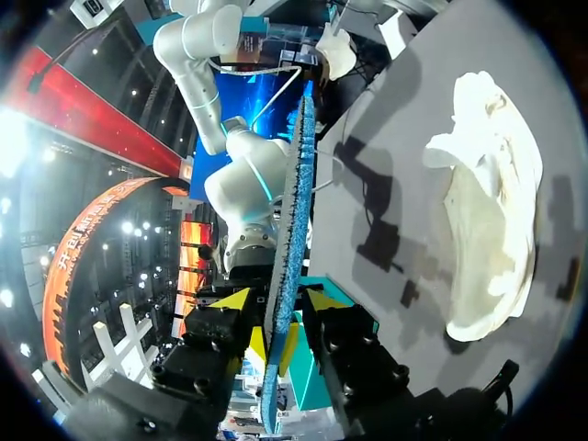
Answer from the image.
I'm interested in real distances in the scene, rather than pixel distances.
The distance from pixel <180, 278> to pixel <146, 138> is 15.4 ft.
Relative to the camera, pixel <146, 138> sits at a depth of 12.0 ft.
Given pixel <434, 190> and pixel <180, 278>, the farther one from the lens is pixel <180, 278>.
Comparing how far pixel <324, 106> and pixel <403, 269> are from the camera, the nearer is pixel <403, 269>.
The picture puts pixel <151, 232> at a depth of 15.8 ft.
